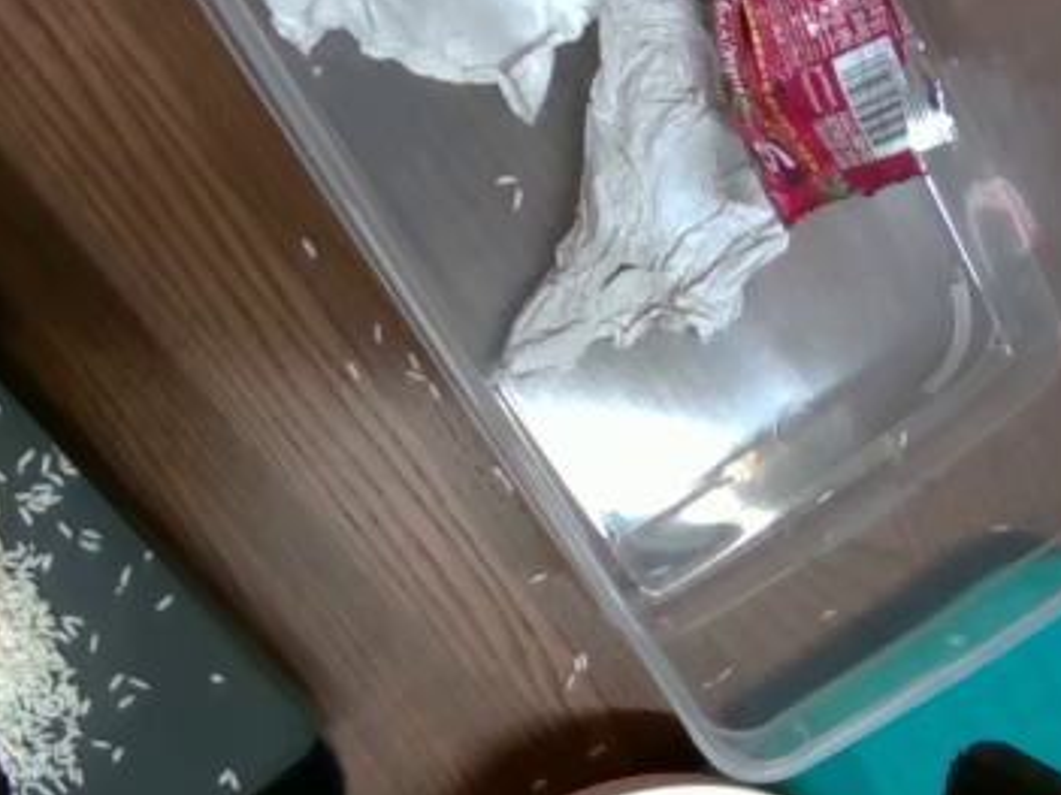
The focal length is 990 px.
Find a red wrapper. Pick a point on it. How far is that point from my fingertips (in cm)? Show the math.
Where the fingertips would meet: pixel (467, 779), depth: about 9.5 cm
Red wrapper: pixel (814, 31), depth: about 28.2 cm
Ahead = object depth - fingertip depth = 28.2 - 9.5 = 18.7 cm
Right of the fingertips: about 9.8 cm
Down from the fingertips: about -14.9 cm
Straight-line distance = sqrt(ahead^2 + right^2 + down^2) = sqrt(18.7^2 + 9.8^2 + (-14.9)^2) = 25.8 cm
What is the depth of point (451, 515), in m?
0.333
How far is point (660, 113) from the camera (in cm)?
29.7
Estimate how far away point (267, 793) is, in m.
0.340
